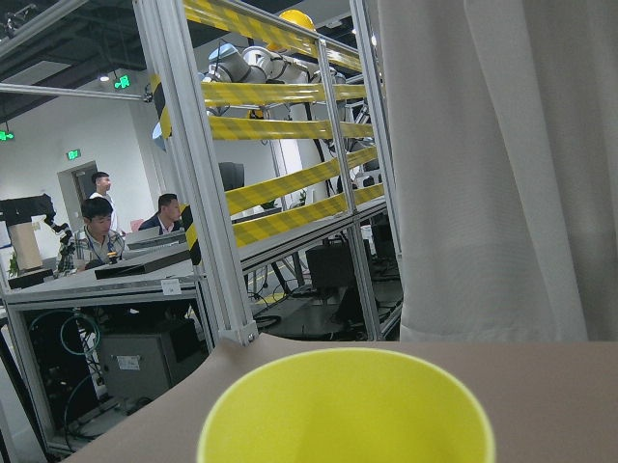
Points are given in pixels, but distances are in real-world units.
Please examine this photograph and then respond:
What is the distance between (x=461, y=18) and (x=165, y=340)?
1.635 metres

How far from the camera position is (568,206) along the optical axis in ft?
2.905

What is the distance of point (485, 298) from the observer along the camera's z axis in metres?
0.967

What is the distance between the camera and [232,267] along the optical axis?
1.652ft

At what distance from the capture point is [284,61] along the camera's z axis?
85.30 inches

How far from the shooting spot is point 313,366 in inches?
7.44

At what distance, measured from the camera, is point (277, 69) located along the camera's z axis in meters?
2.128

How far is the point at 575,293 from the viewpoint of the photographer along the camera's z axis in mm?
816

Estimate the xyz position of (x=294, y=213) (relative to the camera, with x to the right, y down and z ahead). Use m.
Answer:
(-0.064, -0.085, 1.922)

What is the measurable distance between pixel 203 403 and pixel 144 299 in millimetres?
1204

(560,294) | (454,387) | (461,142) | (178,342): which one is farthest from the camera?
(178,342)

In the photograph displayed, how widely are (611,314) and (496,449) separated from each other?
2.483ft

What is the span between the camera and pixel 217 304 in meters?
0.509

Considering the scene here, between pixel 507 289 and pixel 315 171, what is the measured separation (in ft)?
4.291

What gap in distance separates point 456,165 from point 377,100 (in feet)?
0.748

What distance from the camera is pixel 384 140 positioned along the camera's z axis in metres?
1.020

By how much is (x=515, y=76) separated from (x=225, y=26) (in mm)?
1216

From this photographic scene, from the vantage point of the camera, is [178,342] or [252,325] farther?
[178,342]

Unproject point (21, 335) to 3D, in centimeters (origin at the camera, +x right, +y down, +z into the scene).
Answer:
(-126.7, 45.0, 197.0)

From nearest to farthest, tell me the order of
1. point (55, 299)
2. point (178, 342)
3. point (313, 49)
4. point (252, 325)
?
1. point (252, 325)
2. point (55, 299)
3. point (178, 342)
4. point (313, 49)

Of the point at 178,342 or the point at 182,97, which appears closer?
the point at 182,97

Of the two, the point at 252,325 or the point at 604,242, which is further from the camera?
the point at 604,242

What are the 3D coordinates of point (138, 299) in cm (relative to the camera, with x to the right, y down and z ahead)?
(-58.2, 22.6, 153.2)
